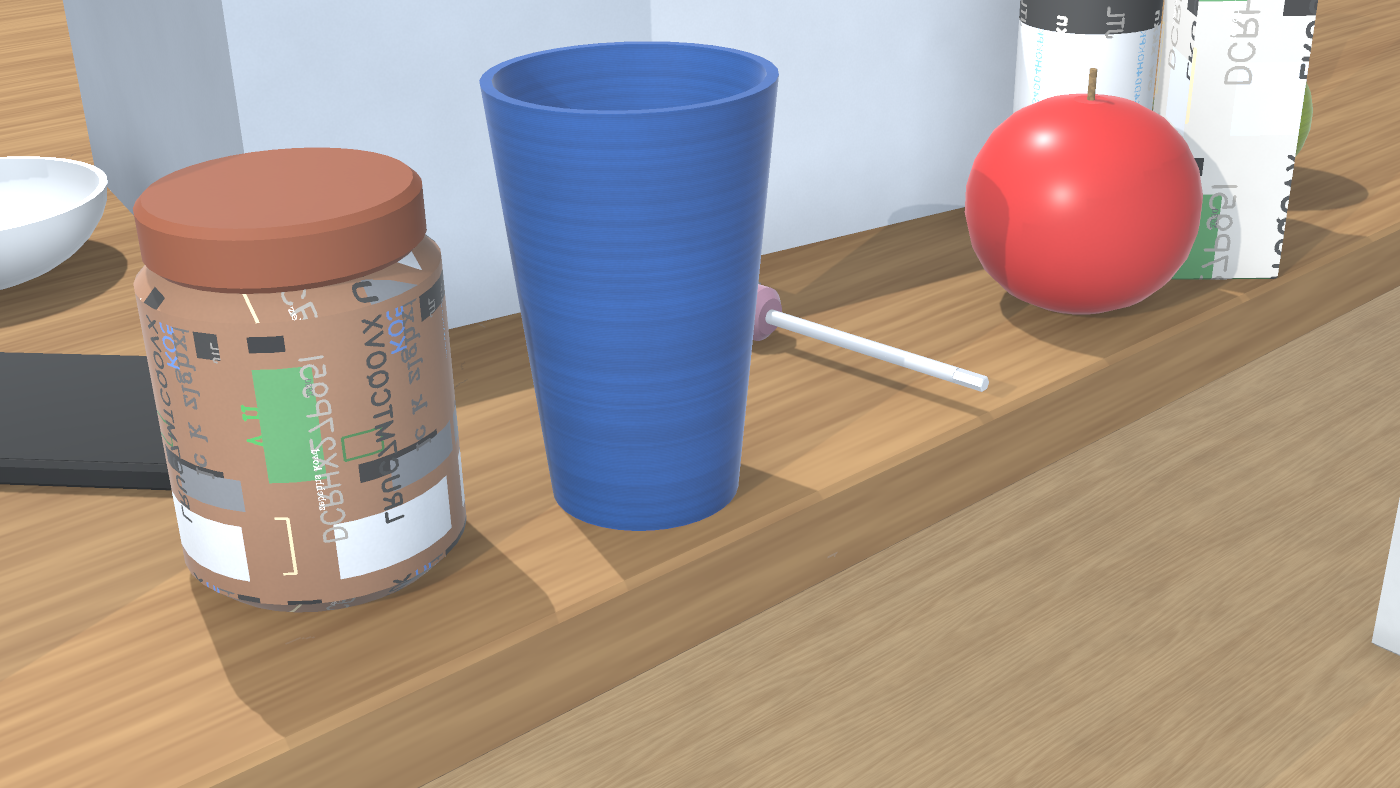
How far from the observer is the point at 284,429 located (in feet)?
1.151

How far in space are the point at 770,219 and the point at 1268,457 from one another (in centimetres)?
179.4

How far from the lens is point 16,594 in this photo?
0.388 metres

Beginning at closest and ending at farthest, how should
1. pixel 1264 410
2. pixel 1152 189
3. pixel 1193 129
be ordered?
pixel 1152 189 < pixel 1193 129 < pixel 1264 410

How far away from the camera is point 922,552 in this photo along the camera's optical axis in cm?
199.1

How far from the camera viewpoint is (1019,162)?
506 mm

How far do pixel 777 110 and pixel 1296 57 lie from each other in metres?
0.180

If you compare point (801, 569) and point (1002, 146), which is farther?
point (1002, 146)

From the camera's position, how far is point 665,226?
367mm

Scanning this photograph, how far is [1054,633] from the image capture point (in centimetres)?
182.1

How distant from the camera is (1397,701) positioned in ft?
5.549

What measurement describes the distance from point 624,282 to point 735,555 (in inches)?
3.27

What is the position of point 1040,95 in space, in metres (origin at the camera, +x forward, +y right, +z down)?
(0.593, 0.129, -0.113)

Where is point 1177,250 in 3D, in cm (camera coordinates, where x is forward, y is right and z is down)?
(50.9, 15.5, -4.7)

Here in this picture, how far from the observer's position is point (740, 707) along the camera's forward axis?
1.705 metres

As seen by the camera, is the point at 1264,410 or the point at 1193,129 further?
the point at 1264,410

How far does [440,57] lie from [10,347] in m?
0.179
